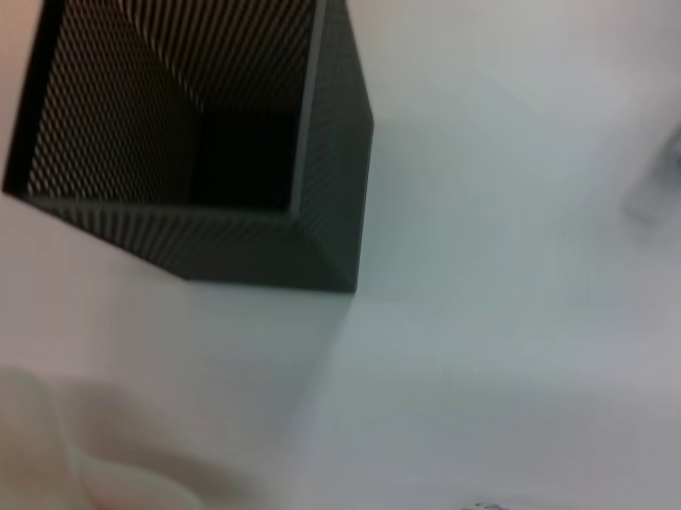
<question>Between point (427, 413) and the pen holder seen at (214, 159), what's the distance?</question>
<answer>132 mm</answer>
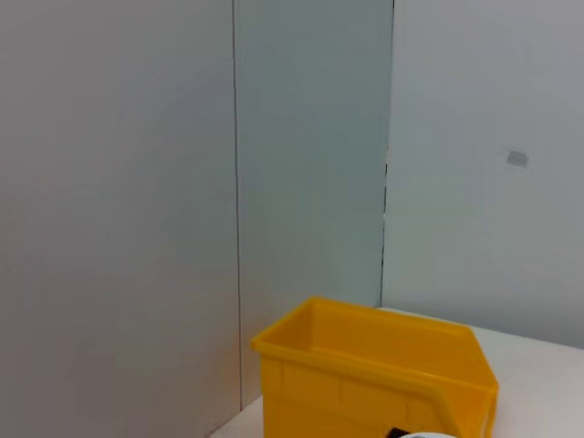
<question>Between the trash can seen at (375, 373) and point (391, 361), what's the distance?</question>
<answer>138 mm</answer>
